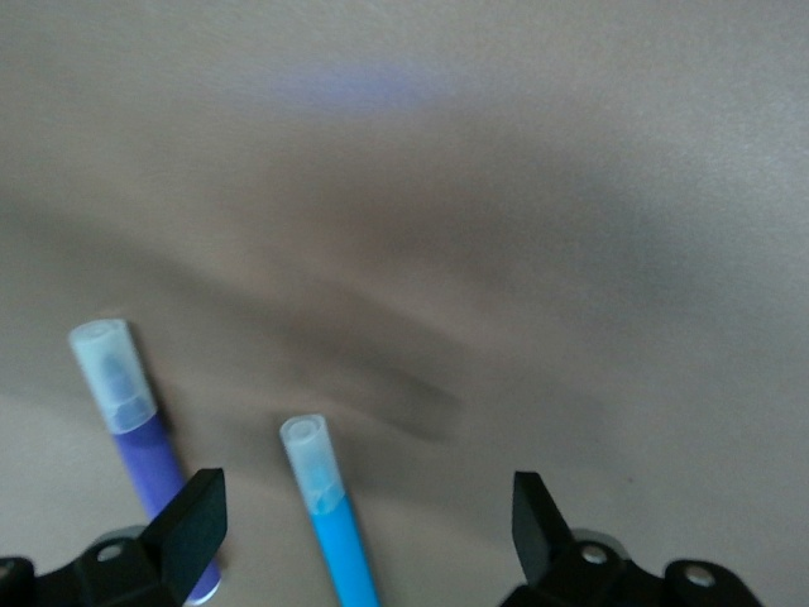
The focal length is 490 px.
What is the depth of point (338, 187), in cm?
13.7
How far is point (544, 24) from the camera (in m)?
0.118
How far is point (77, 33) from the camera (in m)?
0.121
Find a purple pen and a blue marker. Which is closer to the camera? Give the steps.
Purple pen: at (133, 424), depth ≈ 16.4 cm
Blue marker: at (331, 512), depth ≈ 18.5 cm
Comparison: 16.4 < 18.5
Closer to the camera: purple pen
